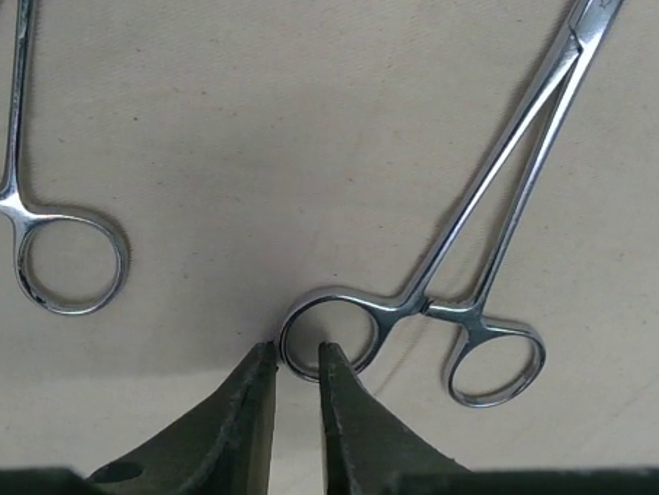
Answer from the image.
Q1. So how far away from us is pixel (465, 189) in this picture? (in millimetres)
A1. 130

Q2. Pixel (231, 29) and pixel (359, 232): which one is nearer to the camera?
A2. pixel (231, 29)

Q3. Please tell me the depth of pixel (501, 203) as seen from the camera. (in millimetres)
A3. 133

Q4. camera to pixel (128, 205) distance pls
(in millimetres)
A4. 124

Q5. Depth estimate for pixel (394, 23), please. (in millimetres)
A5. 110

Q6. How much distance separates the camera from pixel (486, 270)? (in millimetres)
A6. 142

